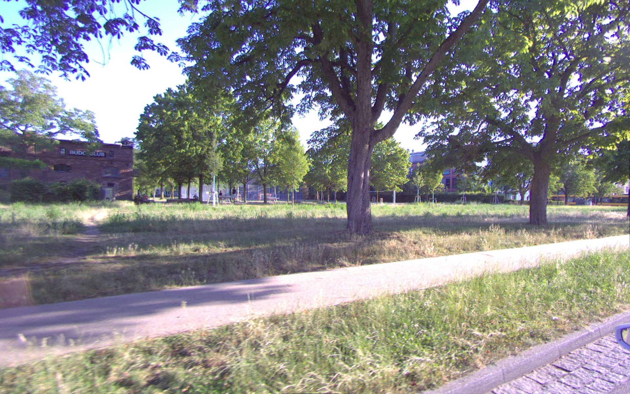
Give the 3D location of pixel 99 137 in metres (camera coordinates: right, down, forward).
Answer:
(-23.03, -6.30, 34.10)

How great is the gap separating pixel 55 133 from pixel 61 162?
5.13 meters

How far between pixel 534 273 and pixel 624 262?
8.29 feet

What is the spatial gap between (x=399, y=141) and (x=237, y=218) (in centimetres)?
3216

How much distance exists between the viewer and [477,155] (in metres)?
15.2

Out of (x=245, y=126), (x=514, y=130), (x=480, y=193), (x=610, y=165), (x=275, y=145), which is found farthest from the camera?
(x=480, y=193)

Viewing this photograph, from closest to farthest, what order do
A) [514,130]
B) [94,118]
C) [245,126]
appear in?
[245,126] < [514,130] < [94,118]

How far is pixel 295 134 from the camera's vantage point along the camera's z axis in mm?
29178

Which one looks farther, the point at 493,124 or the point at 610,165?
the point at 610,165

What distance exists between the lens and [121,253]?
6535mm

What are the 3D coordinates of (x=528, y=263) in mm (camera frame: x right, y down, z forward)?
(4201, 1230, 6434)

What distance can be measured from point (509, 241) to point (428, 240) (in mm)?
3102

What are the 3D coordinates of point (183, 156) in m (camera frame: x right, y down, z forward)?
(-13.49, -4.15, 32.63)

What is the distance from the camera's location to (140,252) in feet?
21.2

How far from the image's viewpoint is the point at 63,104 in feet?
119

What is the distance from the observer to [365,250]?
760cm

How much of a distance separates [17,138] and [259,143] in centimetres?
2421

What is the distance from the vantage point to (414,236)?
9151 millimetres

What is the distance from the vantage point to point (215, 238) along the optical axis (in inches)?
314

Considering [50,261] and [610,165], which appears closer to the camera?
[50,261]

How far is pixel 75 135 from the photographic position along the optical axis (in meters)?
32.8

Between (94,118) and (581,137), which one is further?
(94,118)

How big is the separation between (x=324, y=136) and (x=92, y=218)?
36.0ft
